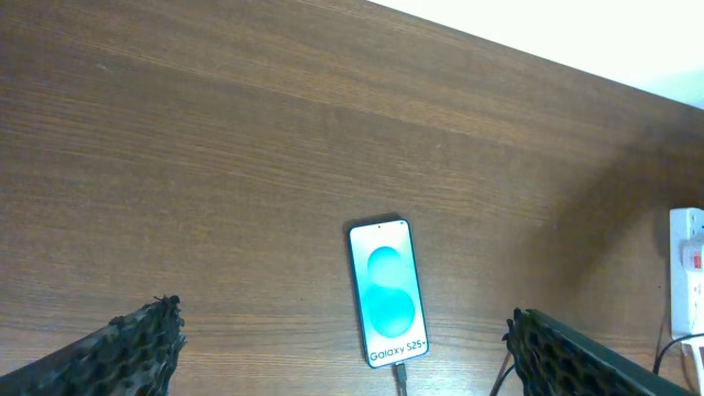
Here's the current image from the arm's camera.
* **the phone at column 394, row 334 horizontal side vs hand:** Right.
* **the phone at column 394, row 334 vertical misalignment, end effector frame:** Down by 24 centimeters.
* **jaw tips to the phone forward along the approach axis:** 22 centimeters.
